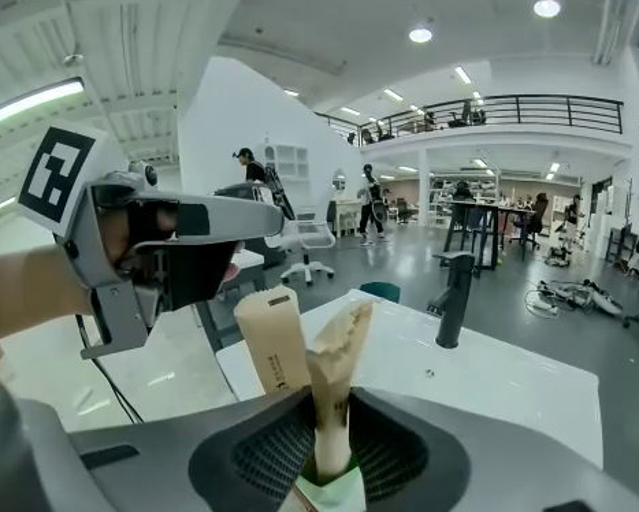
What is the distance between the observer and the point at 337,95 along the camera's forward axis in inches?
235.48

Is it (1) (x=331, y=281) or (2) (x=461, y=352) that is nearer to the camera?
(2) (x=461, y=352)

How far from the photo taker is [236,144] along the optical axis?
3063 millimetres

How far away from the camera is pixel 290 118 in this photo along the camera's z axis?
374.3 centimetres

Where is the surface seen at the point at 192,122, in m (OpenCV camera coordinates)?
(-1.714, -1.846, 2.399)

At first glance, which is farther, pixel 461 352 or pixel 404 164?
pixel 404 164

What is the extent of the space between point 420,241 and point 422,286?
218.7cm

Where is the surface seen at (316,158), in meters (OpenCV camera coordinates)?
(-0.071, -2.099, 4.310)

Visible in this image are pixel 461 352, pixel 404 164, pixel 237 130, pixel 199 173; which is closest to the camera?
pixel 461 352

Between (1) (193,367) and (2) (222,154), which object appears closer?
(1) (193,367)

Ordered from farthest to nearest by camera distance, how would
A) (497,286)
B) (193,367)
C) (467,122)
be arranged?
(467,122), (497,286), (193,367)

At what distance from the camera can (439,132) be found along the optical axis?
15.705 ft

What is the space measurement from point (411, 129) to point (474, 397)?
7.363 meters

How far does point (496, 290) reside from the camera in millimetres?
1528

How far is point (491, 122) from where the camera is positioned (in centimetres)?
408.1

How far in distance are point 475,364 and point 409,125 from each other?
748.9cm

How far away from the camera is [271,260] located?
9.320ft

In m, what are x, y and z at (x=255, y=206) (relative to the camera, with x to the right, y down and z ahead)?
(-0.045, -0.035, 0.142)

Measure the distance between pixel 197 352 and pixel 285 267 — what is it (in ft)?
5.082

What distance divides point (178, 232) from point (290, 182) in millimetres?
4129

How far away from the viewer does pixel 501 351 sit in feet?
0.967

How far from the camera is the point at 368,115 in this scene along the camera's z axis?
6274 mm

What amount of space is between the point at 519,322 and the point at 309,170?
13.783 feet
